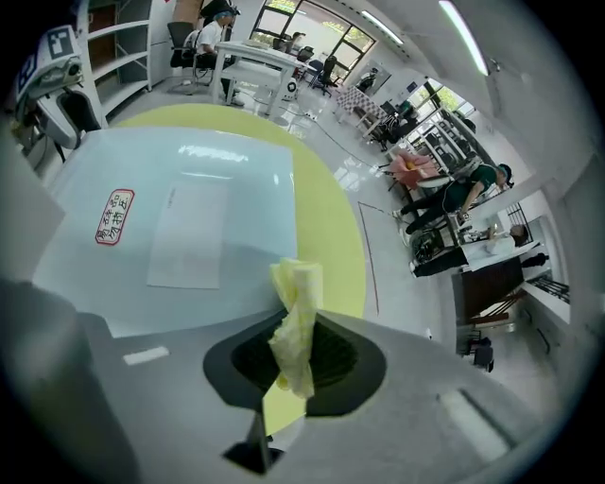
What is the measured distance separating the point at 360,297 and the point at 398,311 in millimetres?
1669

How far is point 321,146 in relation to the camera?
1710mm

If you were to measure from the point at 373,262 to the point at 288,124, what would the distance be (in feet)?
6.57

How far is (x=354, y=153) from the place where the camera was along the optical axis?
6.896 ft

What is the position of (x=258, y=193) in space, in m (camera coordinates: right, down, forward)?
(-0.042, -0.046, 0.140)

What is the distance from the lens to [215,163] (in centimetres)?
13.2

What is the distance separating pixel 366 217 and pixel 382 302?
3.124 ft

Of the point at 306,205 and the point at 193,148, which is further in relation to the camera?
the point at 306,205

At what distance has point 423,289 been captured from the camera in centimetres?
171.8

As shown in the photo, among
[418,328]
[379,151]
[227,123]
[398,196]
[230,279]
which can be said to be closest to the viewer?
[230,279]

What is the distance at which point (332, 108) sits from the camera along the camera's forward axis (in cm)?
268.4

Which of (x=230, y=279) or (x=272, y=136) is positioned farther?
(x=272, y=136)

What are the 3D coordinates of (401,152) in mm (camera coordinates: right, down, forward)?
(1793, -1508, 1971)

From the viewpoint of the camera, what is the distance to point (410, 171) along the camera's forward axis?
1.77 m

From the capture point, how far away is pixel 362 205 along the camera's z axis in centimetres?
161.9

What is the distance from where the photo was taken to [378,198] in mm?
1882

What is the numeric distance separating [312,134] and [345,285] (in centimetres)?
215.7
